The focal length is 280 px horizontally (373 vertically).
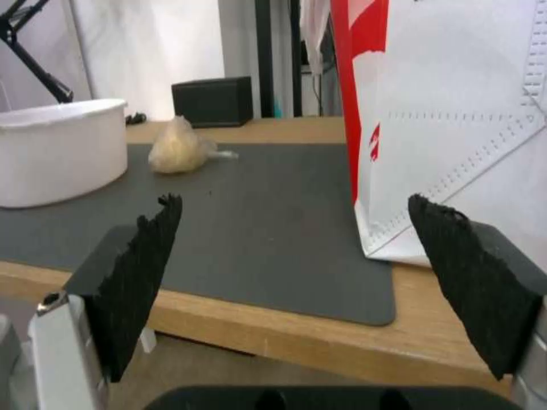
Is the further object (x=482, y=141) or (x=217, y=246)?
(x=217, y=246)

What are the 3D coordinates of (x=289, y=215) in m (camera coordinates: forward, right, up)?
(0.360, 0.018, -0.009)

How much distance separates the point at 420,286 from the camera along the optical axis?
244 millimetres

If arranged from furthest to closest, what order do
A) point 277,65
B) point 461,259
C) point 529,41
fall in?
point 277,65
point 529,41
point 461,259

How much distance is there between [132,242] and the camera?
0.289 ft

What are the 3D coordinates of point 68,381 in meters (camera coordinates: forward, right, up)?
(0.057, -0.042, -0.027)

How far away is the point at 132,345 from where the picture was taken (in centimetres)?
8.6

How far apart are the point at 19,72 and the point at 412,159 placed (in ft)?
4.580

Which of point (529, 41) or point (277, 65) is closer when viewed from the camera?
point (529, 41)

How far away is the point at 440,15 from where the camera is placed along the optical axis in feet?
0.641

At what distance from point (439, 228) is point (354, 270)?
167 millimetres

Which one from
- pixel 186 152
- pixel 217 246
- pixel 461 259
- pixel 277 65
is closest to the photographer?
pixel 461 259

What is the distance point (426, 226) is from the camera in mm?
112

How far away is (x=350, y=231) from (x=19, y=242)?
1.408ft

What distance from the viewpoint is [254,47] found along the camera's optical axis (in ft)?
3.520

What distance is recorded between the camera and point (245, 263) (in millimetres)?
291

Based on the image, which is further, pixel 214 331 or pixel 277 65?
pixel 277 65

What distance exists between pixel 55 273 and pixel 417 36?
396 mm

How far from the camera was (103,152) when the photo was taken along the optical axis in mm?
435

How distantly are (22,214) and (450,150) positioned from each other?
22.54 inches

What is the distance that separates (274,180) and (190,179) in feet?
0.484

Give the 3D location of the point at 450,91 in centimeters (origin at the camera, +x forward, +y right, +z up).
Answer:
(20.3, 12.9, 6.3)

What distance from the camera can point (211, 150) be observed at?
0.512 meters
